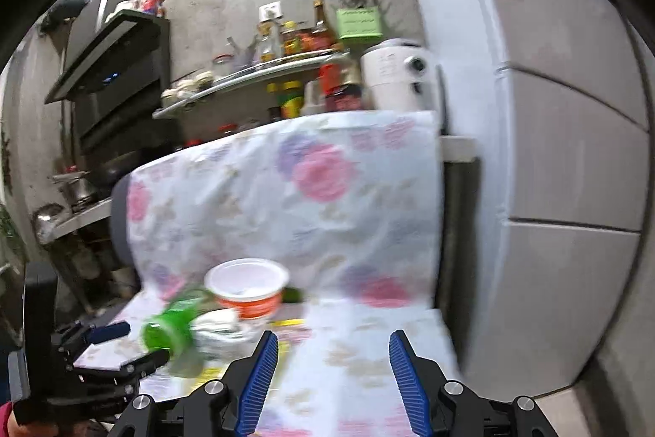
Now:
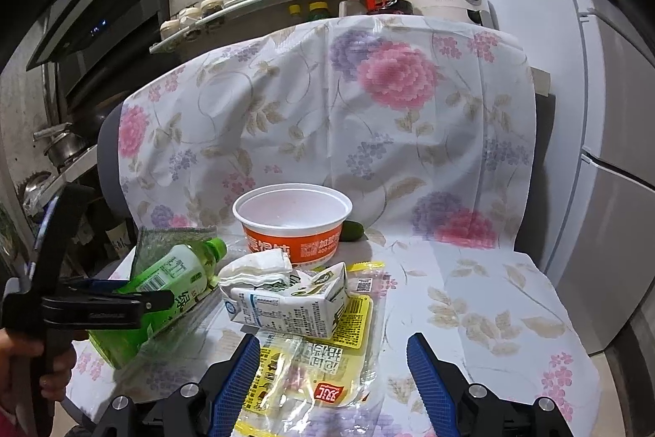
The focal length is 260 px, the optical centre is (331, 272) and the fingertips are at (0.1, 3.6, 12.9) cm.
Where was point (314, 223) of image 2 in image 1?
[258, 292]
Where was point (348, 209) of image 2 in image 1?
[284, 281]
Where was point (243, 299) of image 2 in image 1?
[204, 338]
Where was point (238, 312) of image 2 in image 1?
[202, 346]
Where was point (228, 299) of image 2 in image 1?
[196, 338]
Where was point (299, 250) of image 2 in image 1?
[247, 310]
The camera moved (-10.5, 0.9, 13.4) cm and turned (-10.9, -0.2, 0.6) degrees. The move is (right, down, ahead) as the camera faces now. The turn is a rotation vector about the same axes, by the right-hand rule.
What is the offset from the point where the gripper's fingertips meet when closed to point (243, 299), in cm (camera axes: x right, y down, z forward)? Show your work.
Same point in image 1: (204, 338)
Lens distortion: too large to triangulate
Depth by eye: about 21.3 cm
Right of the camera: about -7.6 cm
Down from the camera: about 2.3 cm
Offset = (right, down, depth) - fingertips = (-7.6, 2.3, 21.3) - (0.1, 3.6, 12.9) = (-7.7, -1.3, 8.4) cm
Between the fingers? no
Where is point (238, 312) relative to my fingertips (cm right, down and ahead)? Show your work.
Same point in image 1: (202, 346)
Lens distortion: too large to triangulate
Depth by eye: about 22.6 cm
Right of the camera: about -8.6 cm
Down from the camera: about 3.6 cm
Offset = (right, down, depth) - fingertips = (-8.6, 3.6, 22.6) - (0.1, 3.6, 12.9) = (-8.7, 0.0, 9.7) cm
Between the fingers? no
